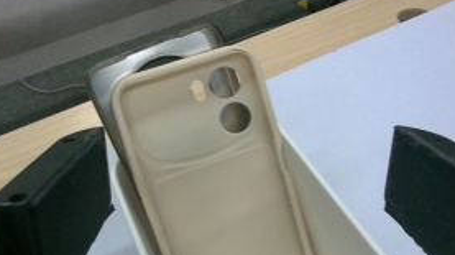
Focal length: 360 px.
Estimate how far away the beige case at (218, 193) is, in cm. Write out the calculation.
Real size ≈ 8.2 cm
Endpoints: (147, 214), (286, 174)
Apparent size = √((286 − 147)² + (214 − 174)²) = 145 px
Distance = focal length × real size ÷ apparent size = 360 × 8.2 ÷ 145 = 20.4 cm
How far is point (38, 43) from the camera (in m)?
1.692
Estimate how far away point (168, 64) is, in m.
0.192
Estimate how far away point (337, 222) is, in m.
0.172
